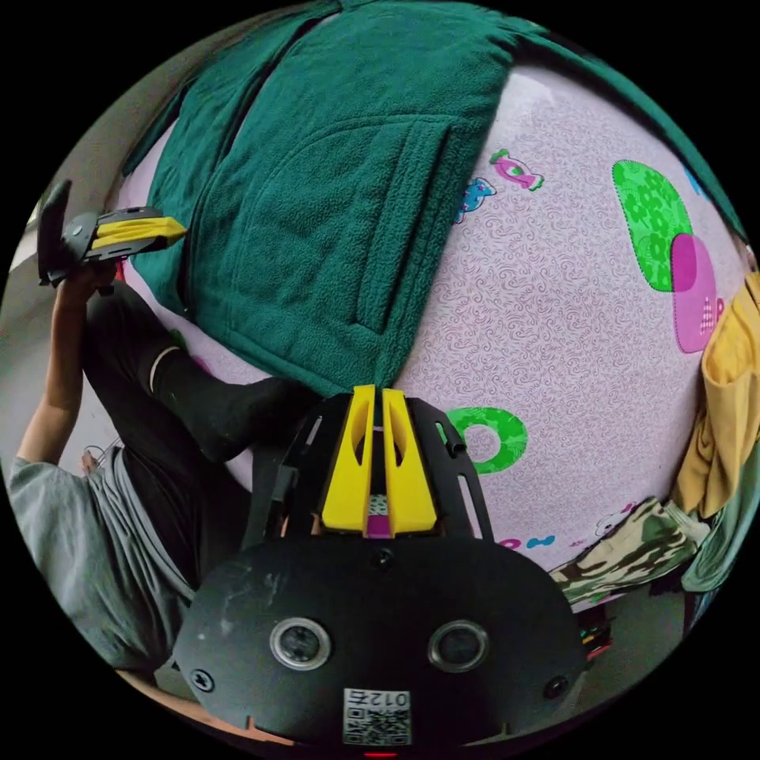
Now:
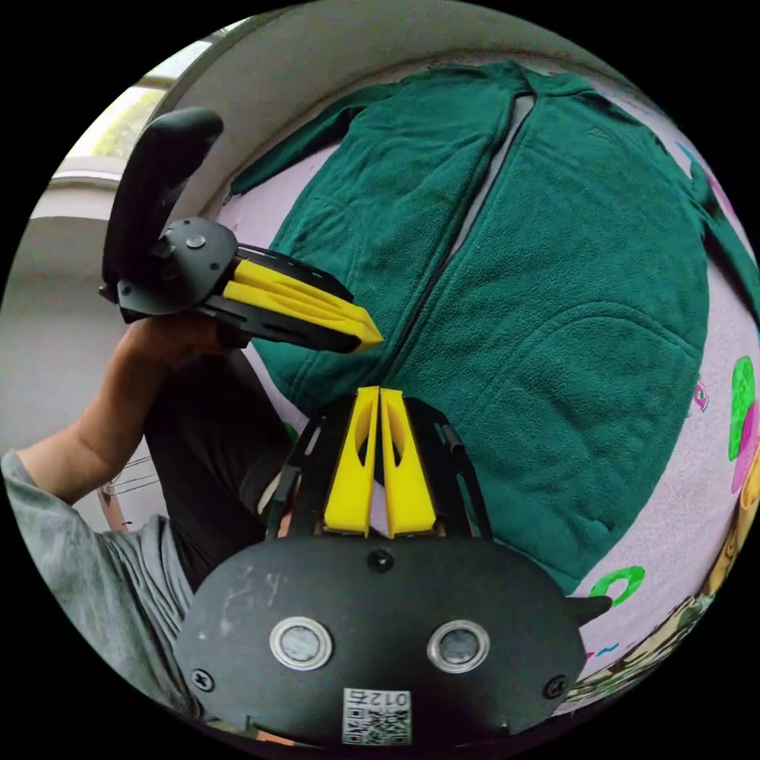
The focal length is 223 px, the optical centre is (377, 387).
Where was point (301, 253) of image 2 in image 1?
[158, 203]
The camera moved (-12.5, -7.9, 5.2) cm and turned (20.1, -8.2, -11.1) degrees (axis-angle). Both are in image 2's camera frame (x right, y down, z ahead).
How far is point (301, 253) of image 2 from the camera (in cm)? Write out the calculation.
In image 1: (158, 203)
Lens distortion: too large to triangulate
Depth by eye ≈ 19.3 cm
